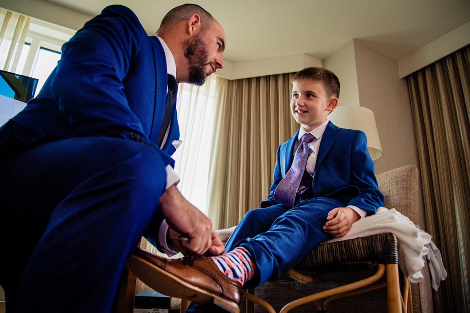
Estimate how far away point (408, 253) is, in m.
0.955
